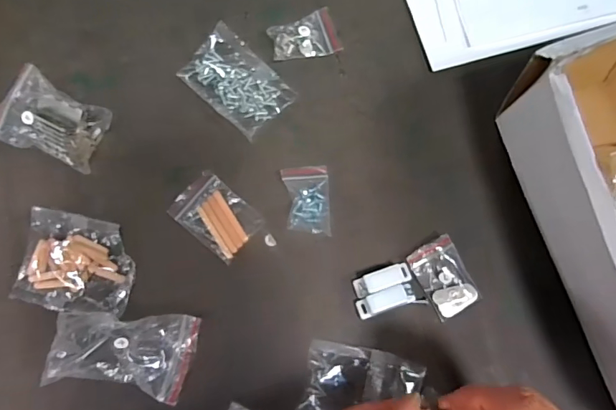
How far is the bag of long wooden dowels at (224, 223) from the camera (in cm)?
37.1
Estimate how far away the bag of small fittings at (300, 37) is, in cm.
38.7
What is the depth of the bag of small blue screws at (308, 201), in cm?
36.7
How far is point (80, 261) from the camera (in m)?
0.353
